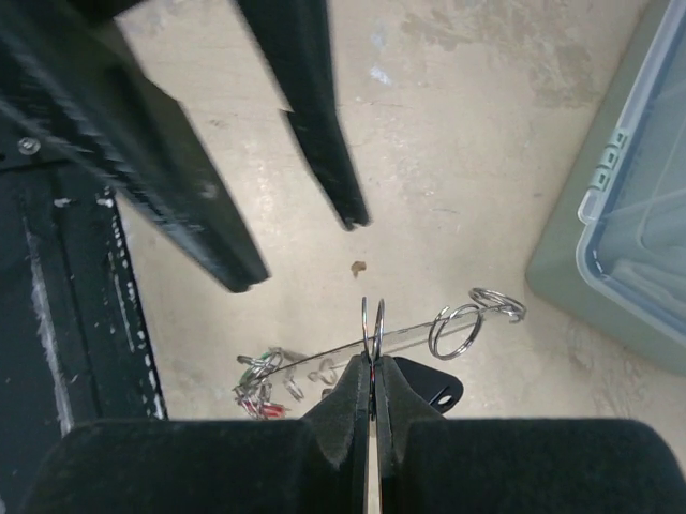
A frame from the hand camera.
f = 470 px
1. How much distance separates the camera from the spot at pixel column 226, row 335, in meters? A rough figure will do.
0.38 m
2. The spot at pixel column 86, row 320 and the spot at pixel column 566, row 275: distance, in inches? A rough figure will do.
15 in
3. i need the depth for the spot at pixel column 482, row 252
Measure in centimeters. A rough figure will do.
43 cm
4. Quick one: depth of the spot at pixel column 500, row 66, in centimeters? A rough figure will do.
47 cm
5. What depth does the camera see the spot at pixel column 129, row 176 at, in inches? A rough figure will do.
4 in
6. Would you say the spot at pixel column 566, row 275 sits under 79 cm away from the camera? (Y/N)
Y
